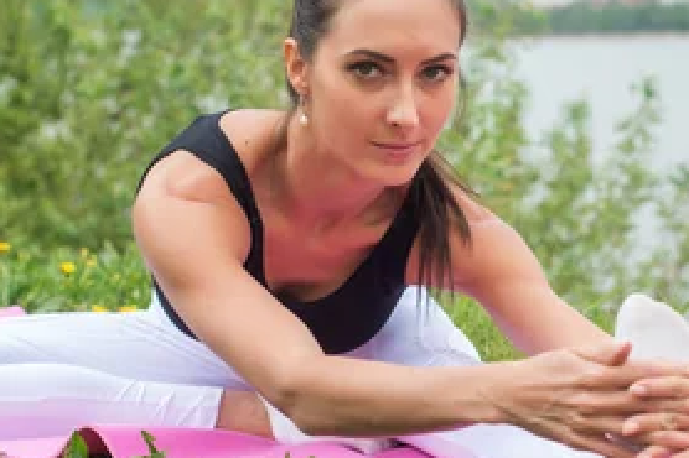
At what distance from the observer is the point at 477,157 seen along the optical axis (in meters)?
7.53

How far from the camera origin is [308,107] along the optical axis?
11.0ft

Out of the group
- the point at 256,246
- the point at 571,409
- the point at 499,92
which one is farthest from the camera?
the point at 499,92

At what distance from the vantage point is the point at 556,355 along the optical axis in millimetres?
2839

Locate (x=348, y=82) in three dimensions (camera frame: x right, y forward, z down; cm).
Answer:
(1, 316, -28)

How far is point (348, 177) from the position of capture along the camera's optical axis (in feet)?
11.2

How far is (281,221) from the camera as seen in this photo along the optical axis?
356 cm

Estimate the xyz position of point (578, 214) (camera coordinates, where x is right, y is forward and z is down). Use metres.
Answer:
(1.14, 7.88, -0.07)

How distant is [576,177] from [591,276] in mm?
522

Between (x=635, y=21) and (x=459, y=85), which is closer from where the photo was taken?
(x=459, y=85)

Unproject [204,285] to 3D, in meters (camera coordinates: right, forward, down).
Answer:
(-0.28, 3.26, 0.11)

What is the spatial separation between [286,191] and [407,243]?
30 centimetres

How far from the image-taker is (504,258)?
11.7 ft

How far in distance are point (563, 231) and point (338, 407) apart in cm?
508

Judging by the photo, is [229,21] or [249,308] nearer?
[249,308]

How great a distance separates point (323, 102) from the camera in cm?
323

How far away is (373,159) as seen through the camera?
323cm

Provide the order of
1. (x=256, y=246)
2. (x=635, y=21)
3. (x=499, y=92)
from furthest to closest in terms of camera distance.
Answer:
(x=635, y=21), (x=499, y=92), (x=256, y=246)

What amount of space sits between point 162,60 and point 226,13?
0.40 metres

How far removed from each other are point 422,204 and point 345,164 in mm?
287

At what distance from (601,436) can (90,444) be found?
1.32m

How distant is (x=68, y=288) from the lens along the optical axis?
5484 millimetres

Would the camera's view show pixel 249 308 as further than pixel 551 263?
No
